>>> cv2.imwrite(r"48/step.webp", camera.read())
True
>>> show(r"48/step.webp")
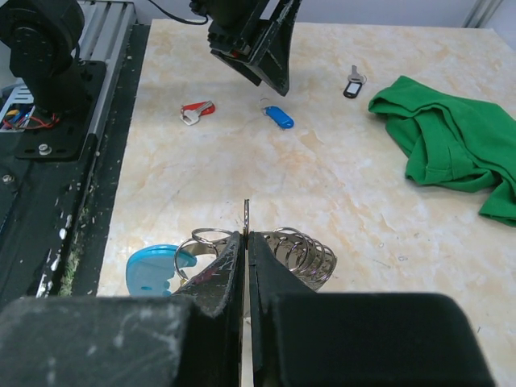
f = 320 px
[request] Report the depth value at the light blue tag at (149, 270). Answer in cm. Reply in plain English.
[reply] 18.4 cm.
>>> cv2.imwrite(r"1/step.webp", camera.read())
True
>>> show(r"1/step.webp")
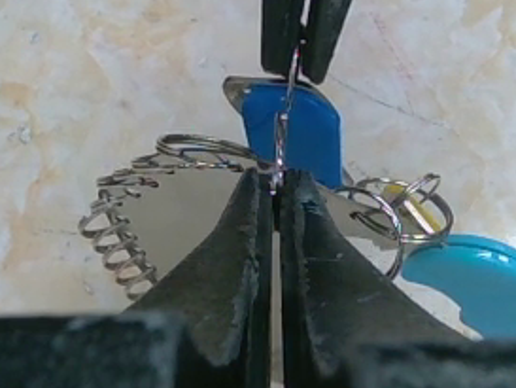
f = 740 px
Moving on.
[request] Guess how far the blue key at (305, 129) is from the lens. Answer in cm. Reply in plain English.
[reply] About 16.3 cm.
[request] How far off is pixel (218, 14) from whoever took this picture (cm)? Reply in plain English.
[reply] 37.3 cm from the camera.
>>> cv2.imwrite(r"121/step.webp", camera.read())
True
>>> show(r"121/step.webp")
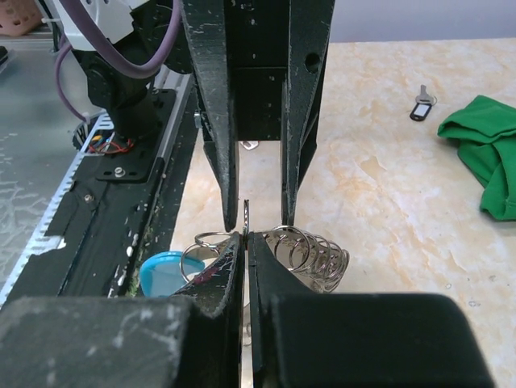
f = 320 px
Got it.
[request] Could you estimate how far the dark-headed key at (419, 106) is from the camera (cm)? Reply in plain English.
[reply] About 47.5 cm from the camera.
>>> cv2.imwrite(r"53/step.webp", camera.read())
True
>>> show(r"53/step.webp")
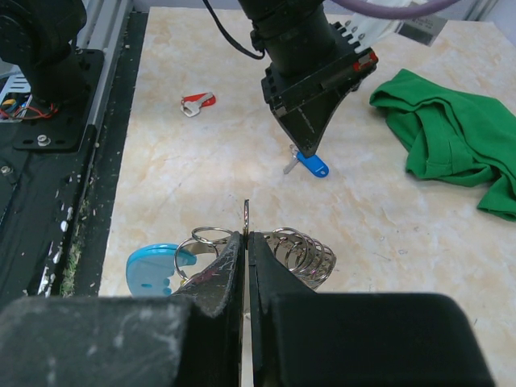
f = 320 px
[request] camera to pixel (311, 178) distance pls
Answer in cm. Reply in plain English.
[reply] Estimated at 38.6 cm.
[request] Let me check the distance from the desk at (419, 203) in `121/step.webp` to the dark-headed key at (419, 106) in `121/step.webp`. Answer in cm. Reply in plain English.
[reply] I get 18.5 cm.
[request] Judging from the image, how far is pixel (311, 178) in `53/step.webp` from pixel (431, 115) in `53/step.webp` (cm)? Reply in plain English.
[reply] 17.2 cm
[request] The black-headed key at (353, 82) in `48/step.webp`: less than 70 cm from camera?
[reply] Yep.
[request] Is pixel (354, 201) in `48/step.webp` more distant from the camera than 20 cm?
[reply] Yep.
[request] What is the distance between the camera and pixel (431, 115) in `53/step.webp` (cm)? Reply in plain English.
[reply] Estimated at 39.4 cm.
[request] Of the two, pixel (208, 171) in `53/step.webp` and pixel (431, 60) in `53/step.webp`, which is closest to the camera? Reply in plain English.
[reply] Pixel (208, 171) in `53/step.webp`, by the look of it.
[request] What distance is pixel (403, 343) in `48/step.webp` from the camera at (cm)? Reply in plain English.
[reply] Somewhere near 3.1 cm.
